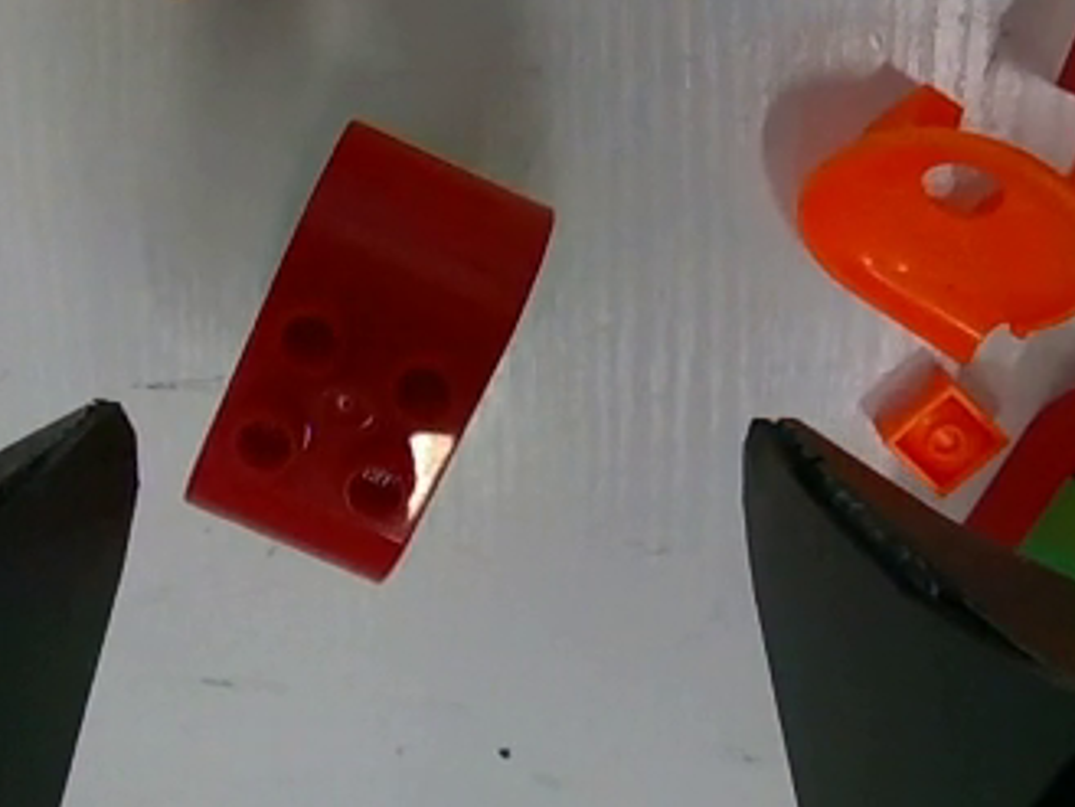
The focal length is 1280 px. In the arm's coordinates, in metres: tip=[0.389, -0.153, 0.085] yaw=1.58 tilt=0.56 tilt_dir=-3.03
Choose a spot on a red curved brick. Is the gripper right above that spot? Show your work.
Red curved brick: pixel (370, 341)
Spot straight below the gripper: (453, 374)
Offset right in the picture ≈ -0.011 m
Offset up in the picture ≈ 0.004 m
Picture right, in the arm's axes = (cos(yaw), sin(yaw)) = (cos(1.58), sin(1.58)) = (-0.009, 1.000)
Picture up, in the arm's axes = (-sin(yaw), cos(yaw)) = (-1.000, -0.009)
Move = offset right × picture right + offset up × picture up = -0.011 × (-0.009, 1.000) + 0.004 × (-1.000, -0.009) = (-0.004, -0.011) m
Target = tip + move = (0.389, -0.153) + (-0.004, -0.011) = (0.385, -0.164) m
Length of the move = √((-0.004)² + (-0.011)²) = 0.012 m
Lined up (within 0.02 m)? 0.012 < 0.02, so yes
